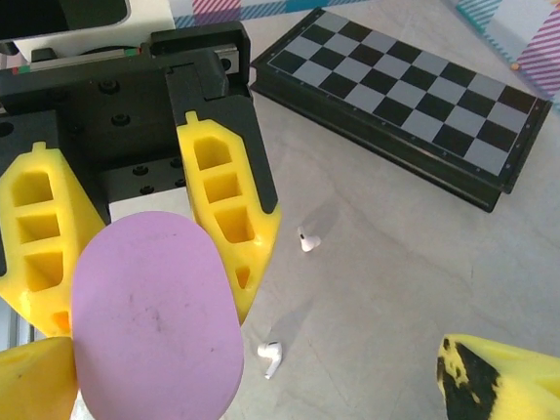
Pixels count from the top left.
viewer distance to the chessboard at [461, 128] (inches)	18.3
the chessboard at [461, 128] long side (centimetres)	35.2
